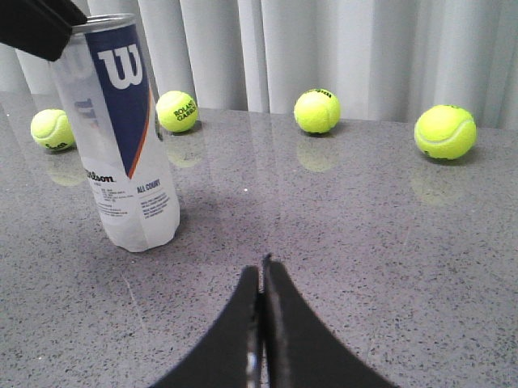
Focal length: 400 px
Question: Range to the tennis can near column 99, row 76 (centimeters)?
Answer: About 28.6 cm.

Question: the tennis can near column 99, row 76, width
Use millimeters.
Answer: I'd put it at 66 mm.

